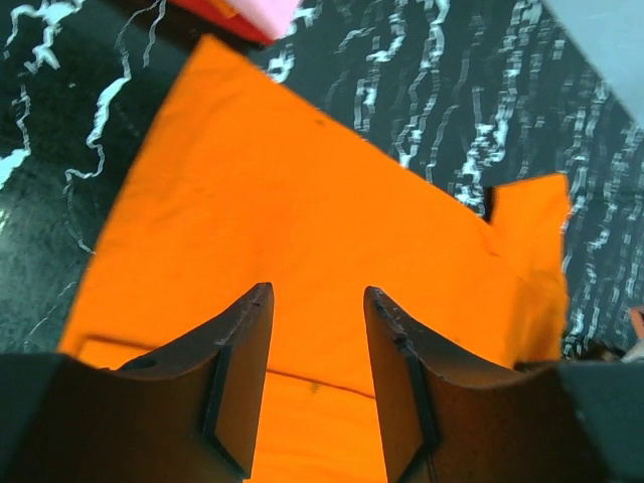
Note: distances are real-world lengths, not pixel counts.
distance from the point at (342, 101) to the point at (377, 374) is roughly 27.2 centimetres
The photo places the point at (85, 285) at a depth of 24.8 centimetres.
The z-distance from the camera to the point at (400, 232) is 38.5 centimetres.
Seen from the camera, the point at (377, 374) lies at a depth of 12.3 centimetres.
From the viewpoint of this photo, the point at (378, 102) is 36.0 centimetres away.
In terms of distance to the camera, between the point at (23, 254) and the point at (342, 101) the larger belongs to the point at (342, 101).
Relative to the camera, the point at (137, 361) sits at a depth of 7.5 centimetres.
Measured in 3D, the distance from the point at (85, 285) to the point at (378, 102) is 28.0 centimetres.
